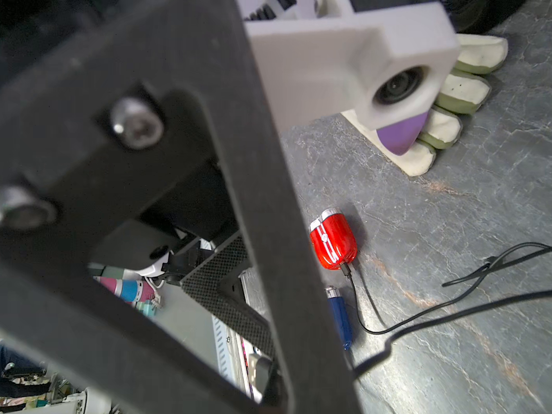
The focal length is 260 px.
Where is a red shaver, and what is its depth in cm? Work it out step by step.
Location: (331, 235)
Endpoints: (320, 215), (343, 264)
Size in pixels = sqrt((343 - 320)^2 + (264 - 215)^2) = 54 px
Actual size: about 6.7 cm
Distance from the camera = focal length * actual size / size in pixels = 260 * 6.7 / 54 = 32.3 cm
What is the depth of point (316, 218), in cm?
39.9
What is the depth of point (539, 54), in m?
0.237
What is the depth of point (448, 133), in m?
0.266
